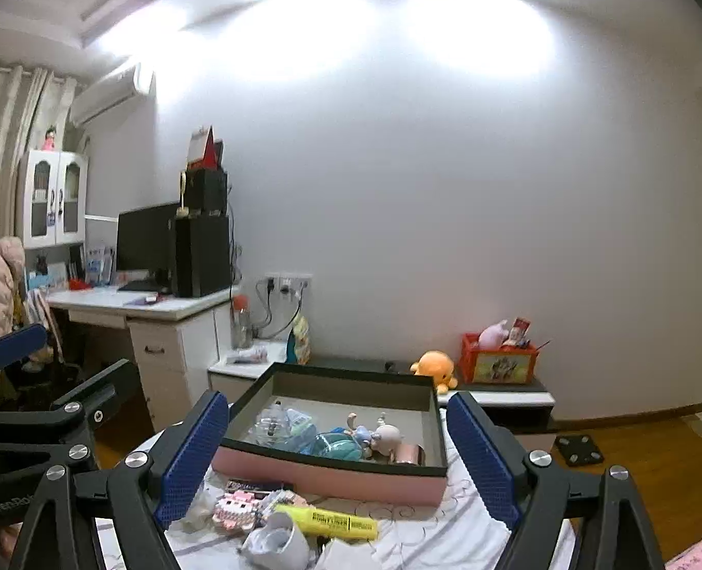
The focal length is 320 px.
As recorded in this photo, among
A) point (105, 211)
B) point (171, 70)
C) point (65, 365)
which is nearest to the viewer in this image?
point (65, 365)

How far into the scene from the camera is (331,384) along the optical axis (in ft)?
1.70

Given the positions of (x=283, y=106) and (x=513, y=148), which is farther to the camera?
(x=283, y=106)

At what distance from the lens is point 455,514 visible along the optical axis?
0.26 m

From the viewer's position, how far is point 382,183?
4.571 ft

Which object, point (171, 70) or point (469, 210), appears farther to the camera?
point (171, 70)

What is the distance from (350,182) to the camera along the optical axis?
1416mm

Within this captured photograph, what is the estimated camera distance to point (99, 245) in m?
1.74

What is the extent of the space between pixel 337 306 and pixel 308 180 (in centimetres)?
62.4

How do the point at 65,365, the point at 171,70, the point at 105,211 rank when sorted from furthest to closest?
1. the point at 105,211
2. the point at 171,70
3. the point at 65,365

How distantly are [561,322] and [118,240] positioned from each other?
247.2 centimetres

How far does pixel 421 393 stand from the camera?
0.49 metres

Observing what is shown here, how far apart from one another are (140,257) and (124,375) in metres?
1.73

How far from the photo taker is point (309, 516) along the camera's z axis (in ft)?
0.77

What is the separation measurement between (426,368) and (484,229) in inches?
26.79

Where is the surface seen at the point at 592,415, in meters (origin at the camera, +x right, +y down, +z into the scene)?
(1.446, 0.727, 1.343)

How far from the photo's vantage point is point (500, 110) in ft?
4.09

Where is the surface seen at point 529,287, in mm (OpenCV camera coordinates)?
(857, -2, 1346)

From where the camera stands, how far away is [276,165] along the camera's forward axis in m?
1.46

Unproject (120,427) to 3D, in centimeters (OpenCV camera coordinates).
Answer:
(-128.8, 77.3, 128.4)

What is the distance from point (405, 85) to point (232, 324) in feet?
4.74

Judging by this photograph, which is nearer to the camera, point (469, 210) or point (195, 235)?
point (195, 235)

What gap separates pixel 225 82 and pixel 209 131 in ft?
1.63
